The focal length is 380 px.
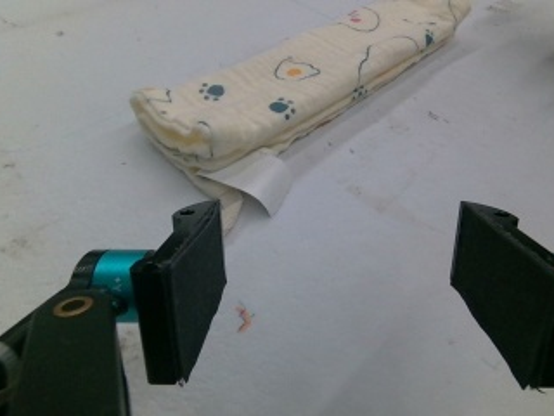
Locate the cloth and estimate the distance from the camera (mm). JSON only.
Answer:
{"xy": [298, 82], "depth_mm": 229}

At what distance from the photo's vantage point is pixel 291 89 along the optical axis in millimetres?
221

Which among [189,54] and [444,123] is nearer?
[444,123]

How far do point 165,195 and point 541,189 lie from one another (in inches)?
8.50

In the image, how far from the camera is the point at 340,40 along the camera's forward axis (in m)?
0.271

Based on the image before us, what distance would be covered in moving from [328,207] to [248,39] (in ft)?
0.616

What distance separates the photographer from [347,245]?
0.180 m

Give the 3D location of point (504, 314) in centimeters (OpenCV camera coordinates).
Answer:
(4.9, 2.3, 7.7)

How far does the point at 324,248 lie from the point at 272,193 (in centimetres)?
3.9

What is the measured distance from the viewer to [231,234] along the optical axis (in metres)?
0.181

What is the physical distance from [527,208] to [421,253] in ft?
0.258

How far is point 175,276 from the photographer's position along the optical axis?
72 mm

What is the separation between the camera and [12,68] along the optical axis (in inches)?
10.31

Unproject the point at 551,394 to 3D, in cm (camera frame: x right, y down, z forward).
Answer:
(10.7, 7.2, 13.8)

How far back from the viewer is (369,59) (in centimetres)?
24.8

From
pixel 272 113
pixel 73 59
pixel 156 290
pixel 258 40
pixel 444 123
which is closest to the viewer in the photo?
pixel 156 290

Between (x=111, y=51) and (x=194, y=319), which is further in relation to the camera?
(x=111, y=51)

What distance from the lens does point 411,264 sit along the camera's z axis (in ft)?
0.572
